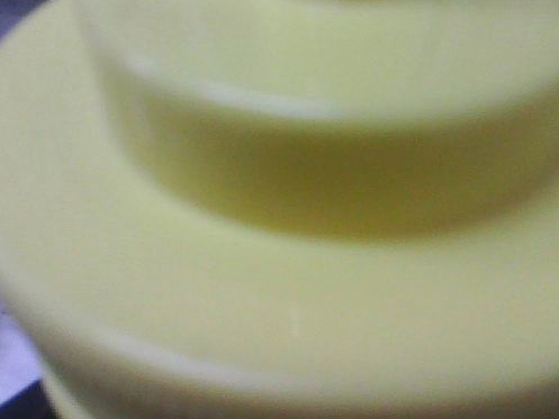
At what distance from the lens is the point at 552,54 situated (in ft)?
0.322

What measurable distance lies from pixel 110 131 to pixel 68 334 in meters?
0.038

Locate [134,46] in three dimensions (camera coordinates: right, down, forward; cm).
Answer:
(-2.6, -2.9, 9.9)

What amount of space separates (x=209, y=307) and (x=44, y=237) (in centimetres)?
2.8

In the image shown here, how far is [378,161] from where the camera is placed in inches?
3.70

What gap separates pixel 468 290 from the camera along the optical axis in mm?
77

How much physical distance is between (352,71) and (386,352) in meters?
0.051

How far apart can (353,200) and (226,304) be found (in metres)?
0.032

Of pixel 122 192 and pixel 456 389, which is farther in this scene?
pixel 122 192

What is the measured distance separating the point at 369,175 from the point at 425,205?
0.035 feet

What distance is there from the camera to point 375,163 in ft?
0.309

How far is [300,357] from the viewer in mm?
68

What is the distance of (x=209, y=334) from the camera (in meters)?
0.071

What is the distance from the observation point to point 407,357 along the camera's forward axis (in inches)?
2.70

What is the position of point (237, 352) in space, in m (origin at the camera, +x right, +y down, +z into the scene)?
(-0.005, 0.018, 0.069)

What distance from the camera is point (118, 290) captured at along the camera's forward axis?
7.6cm

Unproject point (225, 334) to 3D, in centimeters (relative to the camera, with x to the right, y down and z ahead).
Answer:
(-0.7, 1.6, 7.1)

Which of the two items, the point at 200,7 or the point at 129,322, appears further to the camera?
the point at 200,7

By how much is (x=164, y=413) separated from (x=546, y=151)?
74 mm

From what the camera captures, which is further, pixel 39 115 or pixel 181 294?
pixel 39 115

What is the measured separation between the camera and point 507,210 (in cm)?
9.1
